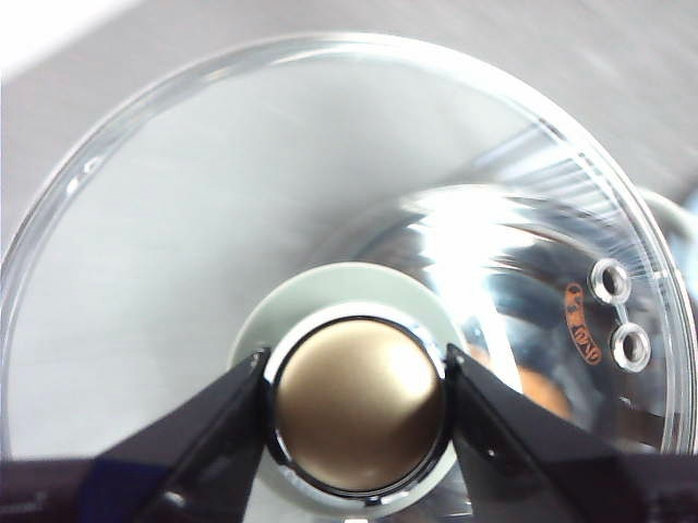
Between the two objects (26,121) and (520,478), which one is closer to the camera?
(520,478)

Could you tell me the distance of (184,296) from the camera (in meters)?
0.458

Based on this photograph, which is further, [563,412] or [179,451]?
[563,412]

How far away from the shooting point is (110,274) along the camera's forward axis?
0.436 m

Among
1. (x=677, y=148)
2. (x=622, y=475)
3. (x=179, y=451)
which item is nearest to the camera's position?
(x=622, y=475)

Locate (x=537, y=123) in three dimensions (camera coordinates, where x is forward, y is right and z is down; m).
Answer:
(0.237, 0.086, -0.066)

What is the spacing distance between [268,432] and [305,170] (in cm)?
38.1

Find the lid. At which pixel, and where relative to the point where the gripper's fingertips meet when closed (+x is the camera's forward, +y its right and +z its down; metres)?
[196, 239], offset (0.327, -0.149, -0.048)

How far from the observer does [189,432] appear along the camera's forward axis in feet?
0.285

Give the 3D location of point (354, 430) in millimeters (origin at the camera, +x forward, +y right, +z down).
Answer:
(108, 0, 37)

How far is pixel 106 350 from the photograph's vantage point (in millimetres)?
431

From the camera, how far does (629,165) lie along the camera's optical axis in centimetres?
41.6

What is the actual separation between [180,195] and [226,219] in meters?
0.045

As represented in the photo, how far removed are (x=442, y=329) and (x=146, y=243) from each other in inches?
15.11

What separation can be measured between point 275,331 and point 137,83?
48.6 cm

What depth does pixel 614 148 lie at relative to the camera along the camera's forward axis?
0.421 metres

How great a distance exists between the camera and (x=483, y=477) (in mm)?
100

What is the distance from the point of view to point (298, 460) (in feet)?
0.351
